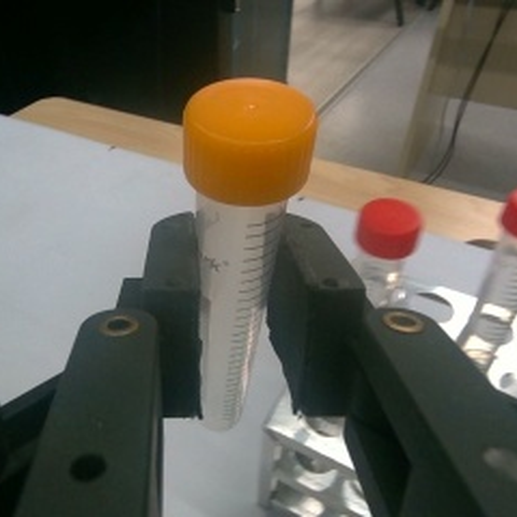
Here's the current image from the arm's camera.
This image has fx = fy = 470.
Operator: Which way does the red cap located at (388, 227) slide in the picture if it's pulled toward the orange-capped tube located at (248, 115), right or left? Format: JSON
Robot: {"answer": "left"}
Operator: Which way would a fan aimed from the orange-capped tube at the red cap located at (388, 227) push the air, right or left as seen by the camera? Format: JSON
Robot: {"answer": "right"}
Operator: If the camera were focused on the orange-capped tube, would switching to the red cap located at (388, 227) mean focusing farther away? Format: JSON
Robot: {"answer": "yes"}
